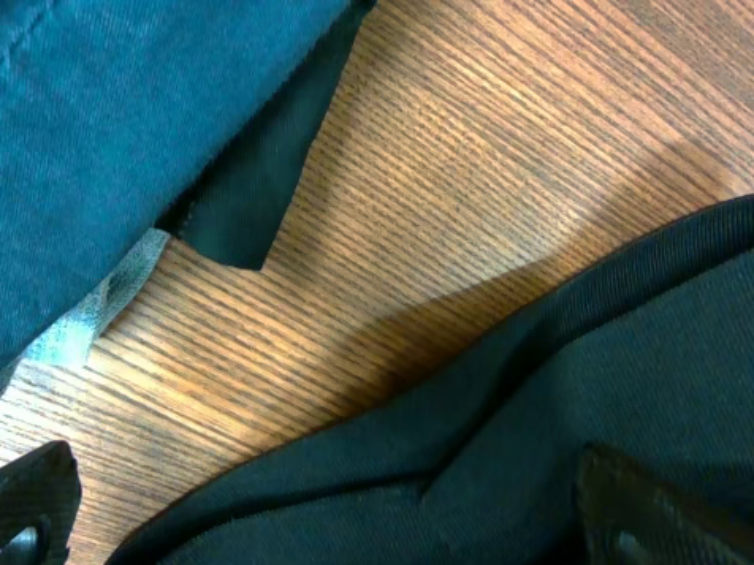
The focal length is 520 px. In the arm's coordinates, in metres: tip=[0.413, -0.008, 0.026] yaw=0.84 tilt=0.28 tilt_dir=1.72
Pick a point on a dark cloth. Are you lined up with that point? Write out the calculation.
Dark cloth: at (662, 363)
Where the gripper would land: (300, 383)
Gap right in the image ≈ 0.092 m
Gap up in the image ≈ 0.006 m
Image right, in the arm's axes = (cos(yaw), sin(yaw)) = (cos(0.84), sin(0.84)) = (0.667, 0.745)
Image up, in the arm's axes = (-sin(yaw), cos(yaw)) = (-0.745, 0.667)
Move = gap right × image right + gap up × image up = 0.092 × (0.667, 0.745) + 0.006 × (-0.745, 0.667) = (0.057, 0.073) m
New position = tip + move = (0.413, -0.008) + (0.057, 0.073) = (0.470, 0.065) m
Distance to move = √(0.057² + 0.073²) = 0.093 m
Lined up (within 0.02 m)? 0.093 ≥ 0.02, so no
